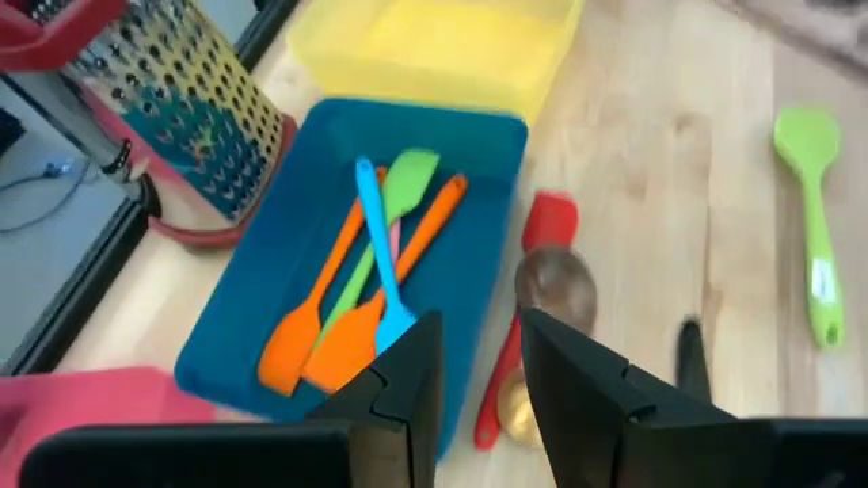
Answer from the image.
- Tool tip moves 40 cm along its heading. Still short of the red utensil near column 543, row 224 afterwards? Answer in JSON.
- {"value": false}
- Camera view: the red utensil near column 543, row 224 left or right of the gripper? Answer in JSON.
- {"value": "right"}
